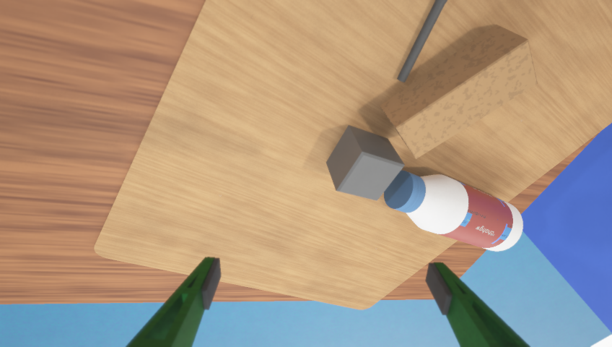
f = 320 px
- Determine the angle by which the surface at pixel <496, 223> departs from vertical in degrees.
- 55°
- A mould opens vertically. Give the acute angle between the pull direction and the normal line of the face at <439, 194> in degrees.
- 58°
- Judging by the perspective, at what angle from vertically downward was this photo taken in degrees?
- 41°
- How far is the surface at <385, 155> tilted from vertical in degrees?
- 1°
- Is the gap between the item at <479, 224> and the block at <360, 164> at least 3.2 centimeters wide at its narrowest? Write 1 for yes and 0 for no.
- 0
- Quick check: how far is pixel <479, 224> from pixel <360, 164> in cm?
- 12.0 centimeters
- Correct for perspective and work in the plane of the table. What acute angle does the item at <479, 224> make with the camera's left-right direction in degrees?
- 30°
